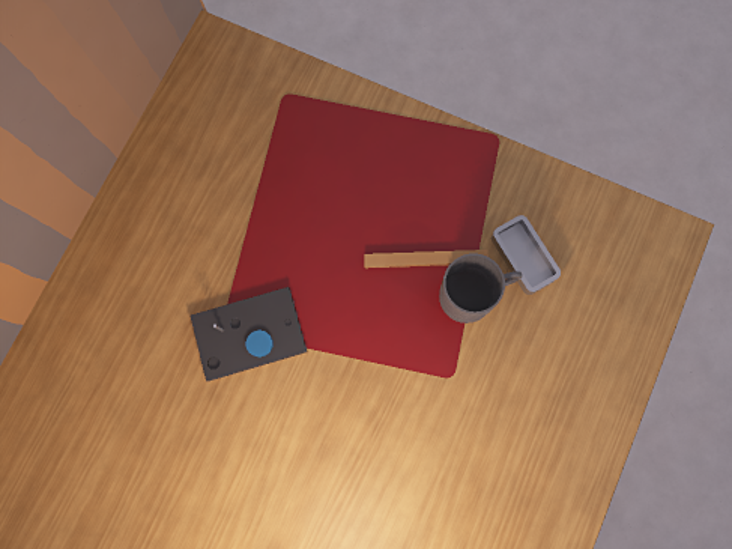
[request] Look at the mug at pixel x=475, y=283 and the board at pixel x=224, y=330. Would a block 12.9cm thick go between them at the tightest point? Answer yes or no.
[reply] Yes
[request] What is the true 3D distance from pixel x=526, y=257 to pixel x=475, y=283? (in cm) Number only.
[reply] 10.2
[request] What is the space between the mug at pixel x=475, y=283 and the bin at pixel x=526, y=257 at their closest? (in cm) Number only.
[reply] 1.4
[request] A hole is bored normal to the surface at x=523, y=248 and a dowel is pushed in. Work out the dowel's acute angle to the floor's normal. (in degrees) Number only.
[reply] 1
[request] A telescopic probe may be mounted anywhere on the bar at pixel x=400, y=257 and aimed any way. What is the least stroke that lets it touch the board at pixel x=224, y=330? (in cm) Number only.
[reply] 13.7
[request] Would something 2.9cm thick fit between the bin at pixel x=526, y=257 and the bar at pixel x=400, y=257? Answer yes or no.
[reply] No
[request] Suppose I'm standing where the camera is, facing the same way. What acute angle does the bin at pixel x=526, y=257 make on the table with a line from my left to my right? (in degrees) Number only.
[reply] 60
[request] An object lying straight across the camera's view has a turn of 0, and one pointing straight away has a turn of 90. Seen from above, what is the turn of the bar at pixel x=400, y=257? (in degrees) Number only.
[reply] 2
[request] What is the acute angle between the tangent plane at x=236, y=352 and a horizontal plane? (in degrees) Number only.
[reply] 0
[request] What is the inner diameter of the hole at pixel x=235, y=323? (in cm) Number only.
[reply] 1.9
